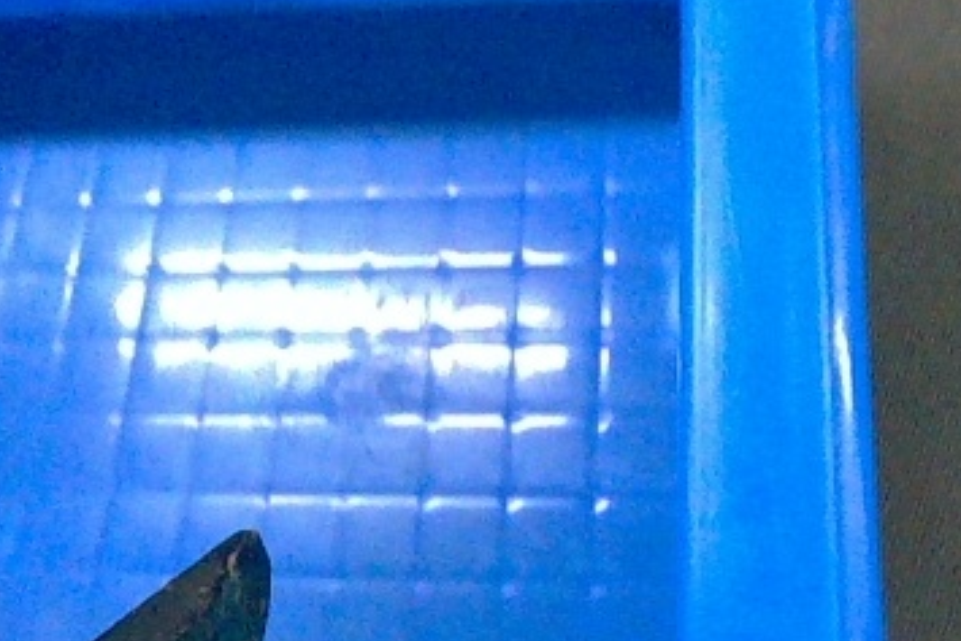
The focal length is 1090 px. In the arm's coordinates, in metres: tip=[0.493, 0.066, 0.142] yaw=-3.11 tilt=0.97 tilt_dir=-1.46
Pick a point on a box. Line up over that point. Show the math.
Box: at (293, 71)
Going straight down, the gripper lands at: (708, 559)
Gap right in the image ≈ -0.124 m
Gap up in the image ≈ 0.178 m
Image right, in the arm's axes = (cos(yaw), sin(yaw)) = (cos(-3.11), sin(-3.11)) = (-1.000, -0.032)
Image up, in the arm's axes = (-sin(yaw), cos(yaw)) = (0.032, -1.000)
Move = gap right × image right + gap up × image up = -0.124 × (-1.000, -0.032) + 0.178 × (0.032, -1.000) = (0.130, -0.174) m
Goal = tip + move = (0.493, 0.066) + (0.130, -0.174) = (0.623, -0.108) m
Length of the move = √(0.130² + (-0.174)²) = 0.217 m
Already lined up (within 0.02 m)? 0.217 ≥ 0.02, so no
